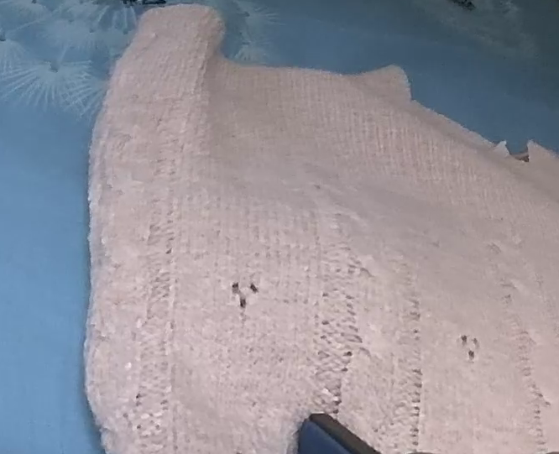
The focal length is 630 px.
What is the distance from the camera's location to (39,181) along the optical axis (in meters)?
0.205

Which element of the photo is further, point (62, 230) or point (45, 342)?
point (62, 230)

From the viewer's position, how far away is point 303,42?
1.121ft

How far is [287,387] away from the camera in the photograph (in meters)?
0.157

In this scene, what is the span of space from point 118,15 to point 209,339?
19.8cm

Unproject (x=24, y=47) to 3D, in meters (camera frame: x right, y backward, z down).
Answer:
(-0.108, -0.253, -0.081)

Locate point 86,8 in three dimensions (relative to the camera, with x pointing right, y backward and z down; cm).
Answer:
(-9.1, -28.9, -11.0)

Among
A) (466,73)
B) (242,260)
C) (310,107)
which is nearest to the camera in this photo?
(242,260)

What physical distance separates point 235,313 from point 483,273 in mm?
99

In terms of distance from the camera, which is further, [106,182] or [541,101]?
[541,101]

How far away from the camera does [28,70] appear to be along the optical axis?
0.242 m

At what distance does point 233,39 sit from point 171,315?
7.57 inches

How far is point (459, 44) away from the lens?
45.2 cm

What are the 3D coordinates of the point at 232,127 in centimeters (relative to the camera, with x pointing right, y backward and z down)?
(-1.7, -23.3, -3.7)

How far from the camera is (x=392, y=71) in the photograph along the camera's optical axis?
0.316 m

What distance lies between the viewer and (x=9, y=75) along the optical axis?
237 millimetres

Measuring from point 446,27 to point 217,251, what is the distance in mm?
366

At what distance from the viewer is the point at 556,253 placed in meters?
0.255

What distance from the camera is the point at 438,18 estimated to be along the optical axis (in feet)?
1.564

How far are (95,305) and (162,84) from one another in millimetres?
95

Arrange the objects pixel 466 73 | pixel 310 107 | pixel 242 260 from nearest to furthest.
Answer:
pixel 242 260
pixel 310 107
pixel 466 73

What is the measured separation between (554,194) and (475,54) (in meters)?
0.166

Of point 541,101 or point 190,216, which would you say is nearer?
point 190,216
